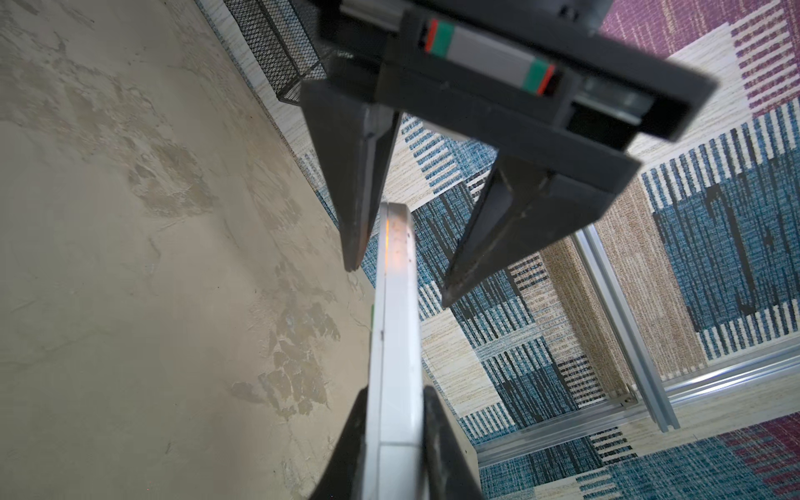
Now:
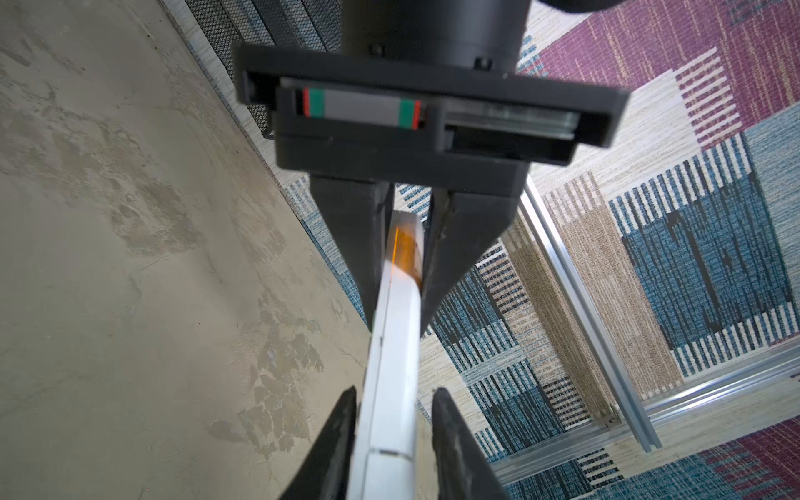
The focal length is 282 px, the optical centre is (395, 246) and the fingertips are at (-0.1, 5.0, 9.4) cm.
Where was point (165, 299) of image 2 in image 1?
[184, 261]
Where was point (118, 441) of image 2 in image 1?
[144, 396]
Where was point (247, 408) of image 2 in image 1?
[267, 372]
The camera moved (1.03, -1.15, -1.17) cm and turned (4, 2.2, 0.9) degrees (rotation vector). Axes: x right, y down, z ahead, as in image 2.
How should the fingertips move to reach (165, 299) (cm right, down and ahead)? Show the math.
In image 1: (184, 261)
Lens distortion: small, but non-square pixels can throw off triangulation
Depth by eye ≈ 24.5 cm
Right of the camera ≈ -20.1 cm
Down from the camera ≈ 4.3 cm
Offset = (right, down, depth) - fingertips = (-20.1, 4.3, 24.5) - (-0.1, 5.0, 9.4) = (-20.0, -0.7, 15.1) cm
If I closed now, would that point be between the fingertips? no
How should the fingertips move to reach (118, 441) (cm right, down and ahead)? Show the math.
In image 1: (144, 396)
Lens distortion: small
With the camera's turn undone = (144, 396) rotated by (-4, -2.2, -0.9) degrees = (115, 433)
Parallax in y = 433 - 441 = -8 px, too small to triangulate
Depth by eye ≈ 17.8 cm
Right of the camera ≈ -17.5 cm
Down from the camera ≈ 11.5 cm
Offset = (right, down, depth) - fingertips = (-17.5, 11.5, 17.8) - (-0.1, 5.0, 9.4) = (-17.4, 6.5, 8.4) cm
If I closed now, would that point be between the fingertips? no
